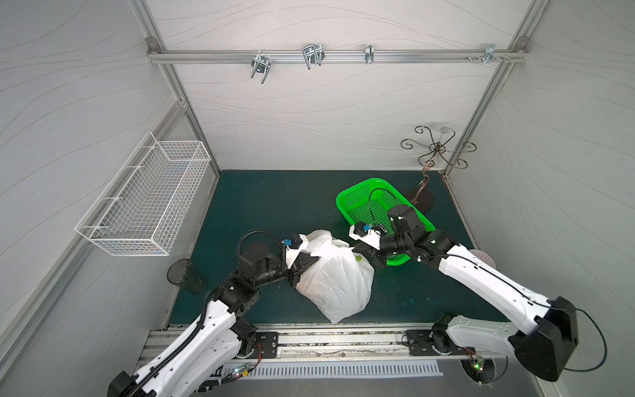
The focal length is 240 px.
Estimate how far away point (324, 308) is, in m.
0.771
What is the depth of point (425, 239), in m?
0.571
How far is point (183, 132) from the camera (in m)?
0.984
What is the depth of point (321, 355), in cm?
73.8
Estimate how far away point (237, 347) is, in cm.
61.9
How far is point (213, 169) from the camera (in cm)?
121.3
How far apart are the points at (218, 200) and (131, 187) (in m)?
0.473
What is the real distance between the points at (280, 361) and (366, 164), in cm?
89.2
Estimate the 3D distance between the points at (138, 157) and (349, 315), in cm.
80.4
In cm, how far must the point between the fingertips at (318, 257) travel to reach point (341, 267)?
7.1
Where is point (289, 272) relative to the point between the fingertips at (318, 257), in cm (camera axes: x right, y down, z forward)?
-7.8, 2.1, -6.7
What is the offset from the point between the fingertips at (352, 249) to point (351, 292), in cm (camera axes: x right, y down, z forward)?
-0.5, 12.5, -1.8
